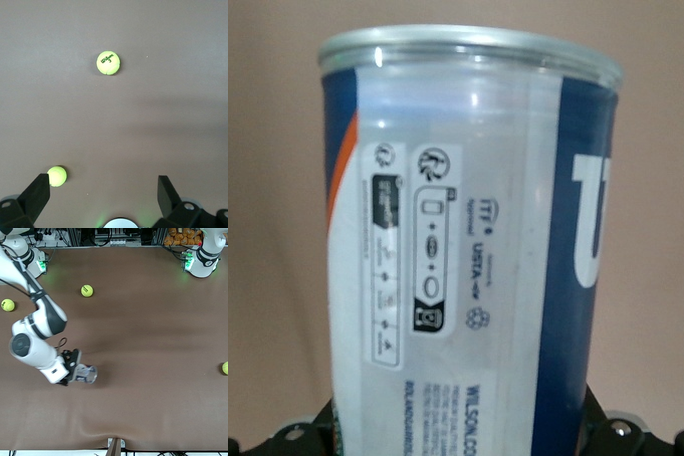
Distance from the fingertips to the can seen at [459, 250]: 10.0 cm.
